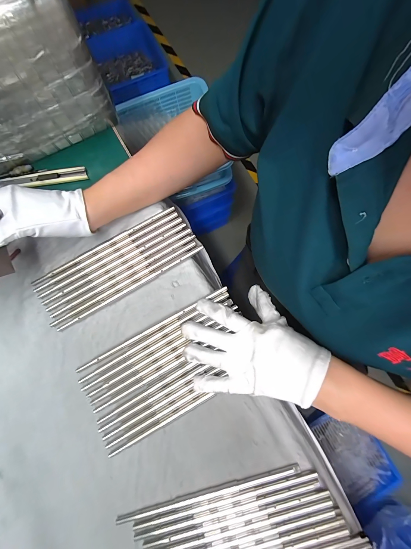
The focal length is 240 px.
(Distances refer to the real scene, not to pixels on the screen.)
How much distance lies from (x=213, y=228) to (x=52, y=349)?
857mm

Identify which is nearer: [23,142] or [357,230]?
[357,230]

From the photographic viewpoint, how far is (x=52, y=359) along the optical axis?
307 mm

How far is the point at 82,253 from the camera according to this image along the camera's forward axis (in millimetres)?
328

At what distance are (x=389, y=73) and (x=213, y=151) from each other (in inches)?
8.45

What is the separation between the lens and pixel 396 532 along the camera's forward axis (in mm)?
692

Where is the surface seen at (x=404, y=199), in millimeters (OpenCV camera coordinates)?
(130, -49, 158)

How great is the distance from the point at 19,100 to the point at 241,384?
40.5 cm

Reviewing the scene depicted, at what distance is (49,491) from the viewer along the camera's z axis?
28.0 centimetres

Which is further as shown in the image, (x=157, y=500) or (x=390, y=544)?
(x=390, y=544)

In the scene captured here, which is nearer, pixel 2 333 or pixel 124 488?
pixel 124 488

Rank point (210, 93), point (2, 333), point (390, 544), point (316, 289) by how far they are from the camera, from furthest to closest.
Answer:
point (390, 544), point (2, 333), point (210, 93), point (316, 289)

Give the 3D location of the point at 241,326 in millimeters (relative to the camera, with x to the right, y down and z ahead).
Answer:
(42, 61, 284)

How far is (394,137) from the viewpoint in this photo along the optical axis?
5.70 inches

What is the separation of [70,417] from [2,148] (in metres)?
0.35

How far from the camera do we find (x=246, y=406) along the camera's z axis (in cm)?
30.0

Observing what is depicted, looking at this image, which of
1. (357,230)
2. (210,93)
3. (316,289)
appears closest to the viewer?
(357,230)

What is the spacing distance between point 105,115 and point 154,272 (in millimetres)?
232

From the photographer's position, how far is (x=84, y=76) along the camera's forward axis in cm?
28.8

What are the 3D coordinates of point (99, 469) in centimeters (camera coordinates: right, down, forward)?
(-12.5, 22.8, 28.4)

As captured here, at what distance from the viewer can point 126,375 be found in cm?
30.0

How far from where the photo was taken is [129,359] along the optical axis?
0.993 feet

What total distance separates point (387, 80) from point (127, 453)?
401 millimetres
